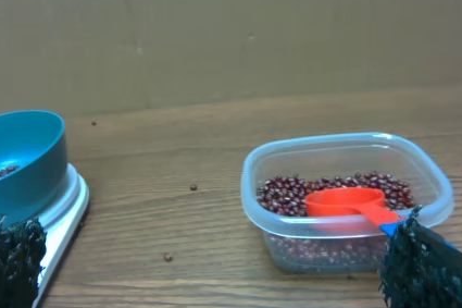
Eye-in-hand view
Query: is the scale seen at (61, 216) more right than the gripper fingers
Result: no
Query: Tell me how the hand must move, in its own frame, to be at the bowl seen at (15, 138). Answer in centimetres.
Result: 25.1 centimetres left, 13.7 centimetres down and 30.3 centimetres forward
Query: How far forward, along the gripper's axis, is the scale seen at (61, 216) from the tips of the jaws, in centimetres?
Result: 21.3 centimetres
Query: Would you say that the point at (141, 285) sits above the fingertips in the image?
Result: no
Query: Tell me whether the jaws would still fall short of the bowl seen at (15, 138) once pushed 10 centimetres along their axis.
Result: yes
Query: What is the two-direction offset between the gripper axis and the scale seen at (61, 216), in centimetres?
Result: 16.4 centimetres left and 17.8 centimetres down
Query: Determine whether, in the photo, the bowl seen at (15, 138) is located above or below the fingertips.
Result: above
